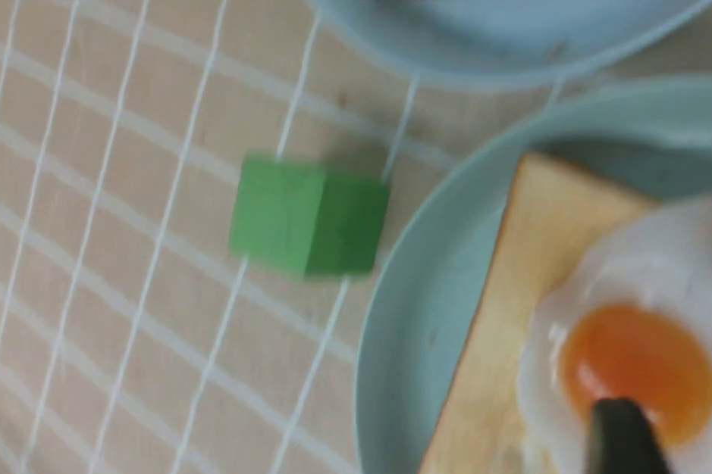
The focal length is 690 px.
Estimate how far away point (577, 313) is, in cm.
17.1
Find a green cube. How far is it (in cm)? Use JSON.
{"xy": [308, 209], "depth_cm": 21.0}
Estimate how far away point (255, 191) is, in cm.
22.0
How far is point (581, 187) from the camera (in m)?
0.178
